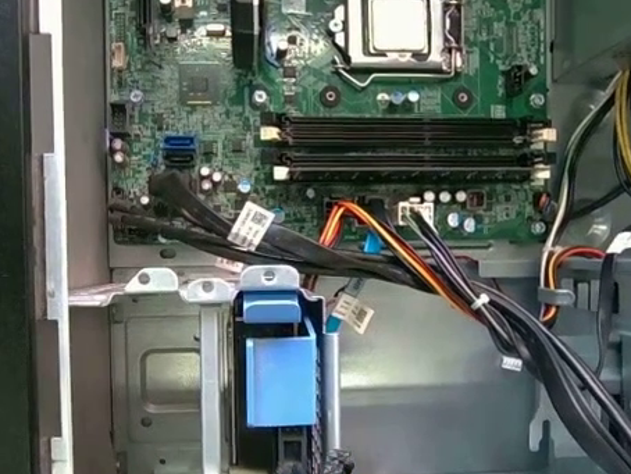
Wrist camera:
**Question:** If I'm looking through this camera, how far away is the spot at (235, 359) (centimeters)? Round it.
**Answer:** 16 centimeters

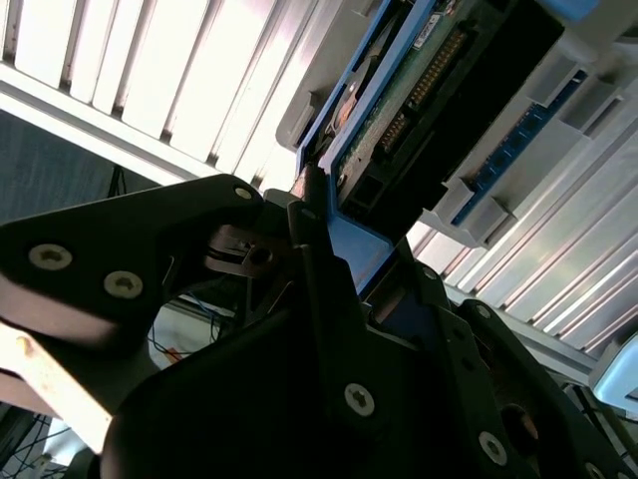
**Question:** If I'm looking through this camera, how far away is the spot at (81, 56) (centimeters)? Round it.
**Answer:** 28 centimeters

